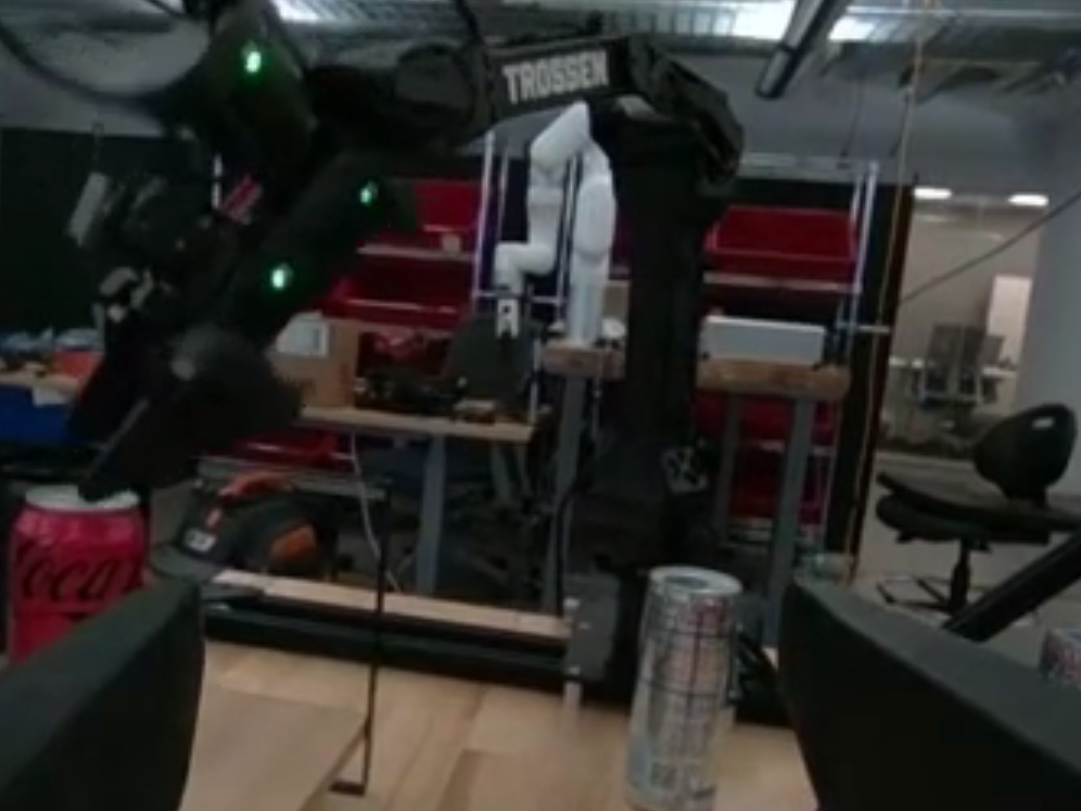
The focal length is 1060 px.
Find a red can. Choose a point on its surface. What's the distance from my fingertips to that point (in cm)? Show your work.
Where the fingertips would meet: at (521, 638), depth ≈ 11.0 cm
Red can: at (79, 539), depth ≈ 52.1 cm
Ahead = object depth - fingertip depth = 52.1 - 11.0 = 41.1 cm
Right of the fingertips ≈ -18.0 cm
Down from the fingertips ≈ 2.3 cm
Total distance = √(ahead² + right² + down²) = √(41.1² + (-18.0)² + 2.3²) = 44.9 cm
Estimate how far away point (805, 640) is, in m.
0.104
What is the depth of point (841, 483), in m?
3.496
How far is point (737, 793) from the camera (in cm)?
63.9
